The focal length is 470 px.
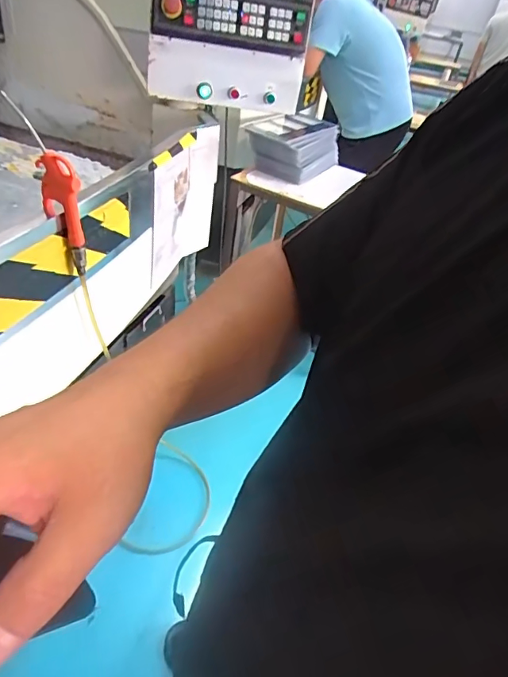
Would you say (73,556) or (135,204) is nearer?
(73,556)

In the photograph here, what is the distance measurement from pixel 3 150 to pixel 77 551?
51.13 inches

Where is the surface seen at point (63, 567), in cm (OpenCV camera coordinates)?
(-7.3, 8.8, 18.6)

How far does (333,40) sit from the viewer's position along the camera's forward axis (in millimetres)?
1926

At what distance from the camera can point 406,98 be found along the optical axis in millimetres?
2130

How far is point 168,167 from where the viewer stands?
0.965 meters

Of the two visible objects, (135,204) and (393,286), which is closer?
(393,286)

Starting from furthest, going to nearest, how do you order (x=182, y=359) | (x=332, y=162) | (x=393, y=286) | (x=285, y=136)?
(x=332, y=162)
(x=285, y=136)
(x=182, y=359)
(x=393, y=286)

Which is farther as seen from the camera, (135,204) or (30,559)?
(135,204)

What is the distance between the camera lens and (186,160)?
1.073 meters

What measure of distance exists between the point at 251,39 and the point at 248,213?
112.1 centimetres

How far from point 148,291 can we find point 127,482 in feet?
3.058

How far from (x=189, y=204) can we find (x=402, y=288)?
1070 millimetres

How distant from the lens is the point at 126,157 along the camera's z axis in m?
1.394

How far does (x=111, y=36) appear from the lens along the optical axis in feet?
4.541

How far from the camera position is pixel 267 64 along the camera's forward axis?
115.6 cm

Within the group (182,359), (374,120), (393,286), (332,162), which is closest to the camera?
(393,286)

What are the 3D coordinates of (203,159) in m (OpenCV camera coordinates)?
(-0.127, -0.453, 1.145)

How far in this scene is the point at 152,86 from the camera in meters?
1.168

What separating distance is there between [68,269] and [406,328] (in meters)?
0.643

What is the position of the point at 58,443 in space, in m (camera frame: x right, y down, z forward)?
(-0.080, 0.042, 0.194)

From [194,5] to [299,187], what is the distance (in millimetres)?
800

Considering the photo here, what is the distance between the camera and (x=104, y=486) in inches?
7.87
